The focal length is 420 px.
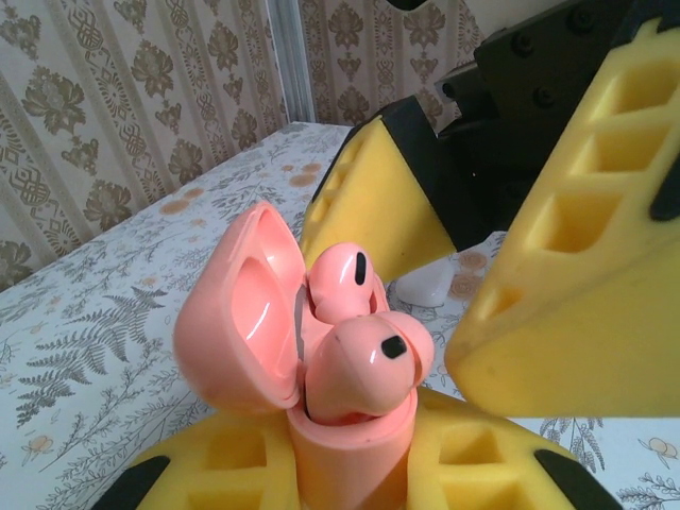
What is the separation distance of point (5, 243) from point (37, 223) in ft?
0.125

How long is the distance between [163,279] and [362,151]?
36.6cm

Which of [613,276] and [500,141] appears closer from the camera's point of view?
[613,276]

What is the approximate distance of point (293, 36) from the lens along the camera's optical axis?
750 millimetres

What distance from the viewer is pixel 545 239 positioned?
6.4 cm

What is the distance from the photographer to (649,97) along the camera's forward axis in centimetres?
6.4

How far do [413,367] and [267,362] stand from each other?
2.2cm

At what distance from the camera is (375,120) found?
13.9 cm

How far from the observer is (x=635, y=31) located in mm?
69

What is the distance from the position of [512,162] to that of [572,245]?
8.0 centimetres

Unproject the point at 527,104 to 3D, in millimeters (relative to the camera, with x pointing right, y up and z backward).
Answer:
(52, 43, -116)

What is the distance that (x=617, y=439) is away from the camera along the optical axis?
251 millimetres

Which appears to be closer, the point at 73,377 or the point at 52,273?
the point at 73,377

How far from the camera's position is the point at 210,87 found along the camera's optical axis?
656 millimetres

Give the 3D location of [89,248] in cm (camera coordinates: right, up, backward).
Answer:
(-31.4, 0.9, -50.8)

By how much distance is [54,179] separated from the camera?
0.485m

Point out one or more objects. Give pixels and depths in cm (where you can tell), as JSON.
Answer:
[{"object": "charging case", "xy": [351, 474], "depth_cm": 6.1}, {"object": "lid", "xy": [239, 313]}]

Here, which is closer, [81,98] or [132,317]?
[132,317]
